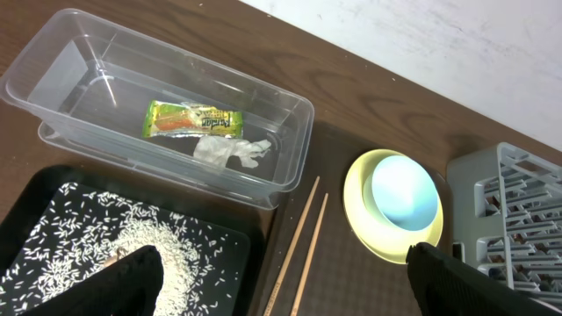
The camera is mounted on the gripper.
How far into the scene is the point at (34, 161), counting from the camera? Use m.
0.347
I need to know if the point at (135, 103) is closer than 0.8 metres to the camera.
Yes
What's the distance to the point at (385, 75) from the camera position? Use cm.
58.8
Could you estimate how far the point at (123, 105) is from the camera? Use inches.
15.9
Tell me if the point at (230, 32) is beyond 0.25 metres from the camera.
Yes
